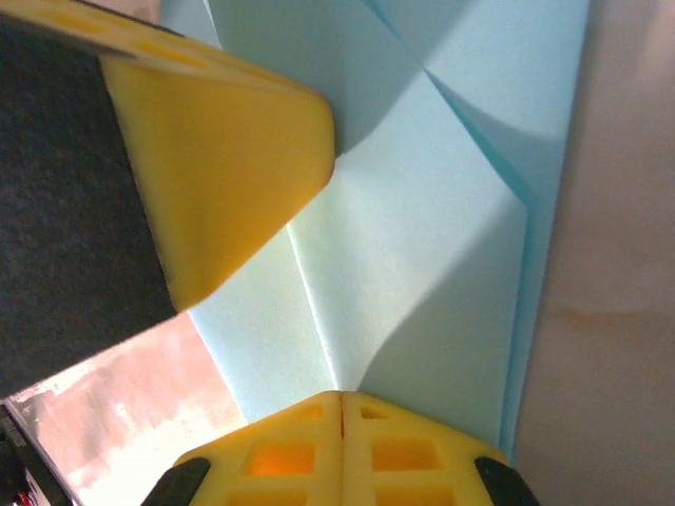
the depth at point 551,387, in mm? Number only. 66
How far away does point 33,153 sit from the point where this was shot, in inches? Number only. 1.8
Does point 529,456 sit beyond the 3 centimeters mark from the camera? yes
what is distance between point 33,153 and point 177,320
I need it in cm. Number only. 9.8
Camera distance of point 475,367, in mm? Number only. 73
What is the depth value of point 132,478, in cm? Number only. 20.1
